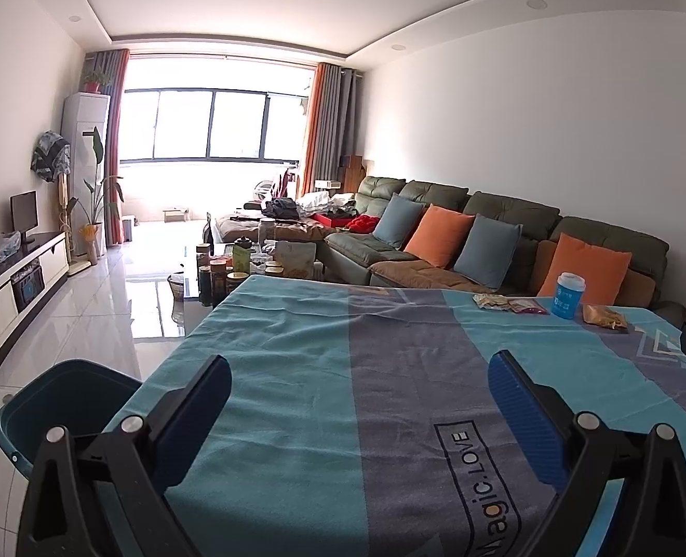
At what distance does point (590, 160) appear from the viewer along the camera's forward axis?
1.392 meters

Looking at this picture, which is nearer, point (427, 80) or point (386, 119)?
point (427, 80)

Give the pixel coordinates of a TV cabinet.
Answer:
(3, 283)

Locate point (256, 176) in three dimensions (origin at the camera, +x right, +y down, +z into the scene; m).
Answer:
(-1.463, -1.691, 5.010)

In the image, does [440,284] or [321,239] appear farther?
[321,239]

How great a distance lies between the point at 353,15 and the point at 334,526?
3286 millimetres

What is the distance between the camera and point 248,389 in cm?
27.7

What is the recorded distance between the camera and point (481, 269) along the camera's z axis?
168.9cm

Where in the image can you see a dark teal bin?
(52, 408)

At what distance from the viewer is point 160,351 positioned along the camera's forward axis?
4.878 ft

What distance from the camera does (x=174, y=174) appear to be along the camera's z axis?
14.441ft

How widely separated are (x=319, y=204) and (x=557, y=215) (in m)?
2.279

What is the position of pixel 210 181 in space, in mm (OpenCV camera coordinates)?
(-2175, -1547, 4700)

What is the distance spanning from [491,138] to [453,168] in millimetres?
464

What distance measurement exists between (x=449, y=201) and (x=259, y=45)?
9.197ft

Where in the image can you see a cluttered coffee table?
(246,260)

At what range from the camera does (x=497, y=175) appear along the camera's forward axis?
6.814 feet

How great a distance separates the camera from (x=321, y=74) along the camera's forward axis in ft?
11.477

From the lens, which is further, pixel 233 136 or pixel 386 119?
pixel 233 136

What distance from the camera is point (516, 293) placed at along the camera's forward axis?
1.562m
